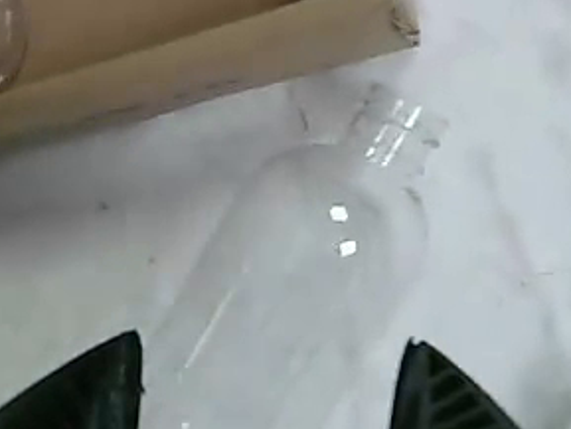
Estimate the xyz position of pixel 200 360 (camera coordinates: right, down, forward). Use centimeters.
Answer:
(-2.1, 3.7, 22.0)

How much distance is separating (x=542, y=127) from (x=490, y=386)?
0.06 m

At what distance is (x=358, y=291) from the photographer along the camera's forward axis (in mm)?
212

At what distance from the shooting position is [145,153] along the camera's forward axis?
22.2 cm

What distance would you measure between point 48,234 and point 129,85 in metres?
0.07

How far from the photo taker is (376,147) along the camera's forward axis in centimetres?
21.0

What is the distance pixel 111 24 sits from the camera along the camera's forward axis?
223mm

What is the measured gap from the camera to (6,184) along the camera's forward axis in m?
0.23

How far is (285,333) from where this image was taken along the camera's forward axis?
216mm

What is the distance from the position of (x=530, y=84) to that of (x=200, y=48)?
3.24 inches

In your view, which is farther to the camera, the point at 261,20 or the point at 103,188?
the point at 103,188

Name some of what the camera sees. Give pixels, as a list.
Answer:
- clear capless plastic bottle (277, 317)

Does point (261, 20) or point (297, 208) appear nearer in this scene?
point (261, 20)

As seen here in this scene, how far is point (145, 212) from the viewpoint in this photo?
0.22 m

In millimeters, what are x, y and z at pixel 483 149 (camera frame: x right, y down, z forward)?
(44, -14, 206)

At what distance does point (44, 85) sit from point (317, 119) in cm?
7.3

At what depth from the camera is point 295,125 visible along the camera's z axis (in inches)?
8.44
